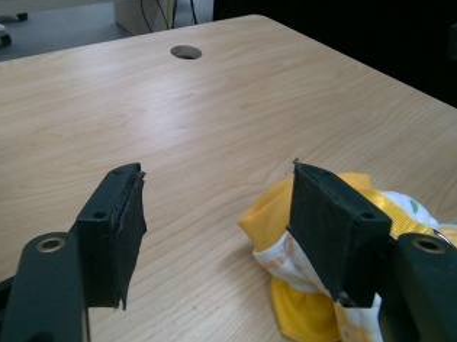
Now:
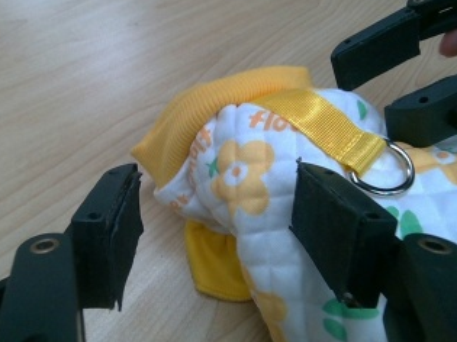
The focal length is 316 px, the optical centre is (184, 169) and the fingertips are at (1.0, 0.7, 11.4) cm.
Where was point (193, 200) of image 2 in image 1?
[288, 261]
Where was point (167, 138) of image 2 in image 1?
[273, 214]
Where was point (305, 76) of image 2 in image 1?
[368, 181]
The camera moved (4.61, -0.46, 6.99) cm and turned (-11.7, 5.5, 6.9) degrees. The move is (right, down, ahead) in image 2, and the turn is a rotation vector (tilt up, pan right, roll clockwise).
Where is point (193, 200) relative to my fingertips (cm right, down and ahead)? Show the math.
In image 1: (288, 261)
Lens distortion: small
Without the rotation = (288, 261) rotated by (11.7, -5.5, -6.9) degrees = (258, 182)
Parallax in x = 258 - 193 = 65 px
Pixels from centre = 258 - 184 = 74 px
Depth = (focal length * move right - pixels from centre * move ahead) / parallax = (316 * 4.61 - 74 * 6.99) / 65 = (1456.76 - 517.26) / 65 = 939.5 / 65 = 14.5 cm
Right of the camera = (x - centre x) * depth / focal length = (193 - 184) * 14.5 / 316 = 0.4 cm
Down from the camera = (y - centre y) * depth / focal length = (200 - 169) * 14.5 / 316 = 1.4 cm
Offset = (right, down, depth) - fingertips = (0.4, 1.4, 14.5) - (1.0, 0.7, 11.4) = (-0.6, 0.7, 3.1) cm
Is that point where the fingertips would close? no
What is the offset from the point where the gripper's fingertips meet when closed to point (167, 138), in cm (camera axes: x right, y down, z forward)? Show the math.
In image 1: (273, 214)
Lens distortion: small
Without the rotation = (273, 214) rotated by (11.7, -5.5, -6.9) degrees = (241, 140)
Parallax in x = 241 - 167 = 74 px
Pixels from centre = 241 - 184 = 57 px
Depth = (focal length * move right - pixels from centre * move ahead) / parallax = (316 * 4.61 - 57 * 6.99) / 74 = (1456.76 - 398.43) / 74 = 1058.33 / 74 = 14.3 cm
Right of the camera = (x - centre x) * depth / focal length = (167 - 184) * 14.3 / 316 = -0.8 cm
Down from the camera = (y - centre y) * depth / focal length = (138 - 169) * 14.3 / 316 = -1.4 cm
Offset = (right, down, depth) - fingertips = (-0.8, -1.4, 14.3) - (1.0, 0.7, 11.4) = (-1.8, -2.1, 2.9) cm
Is that point where the fingertips would close? no
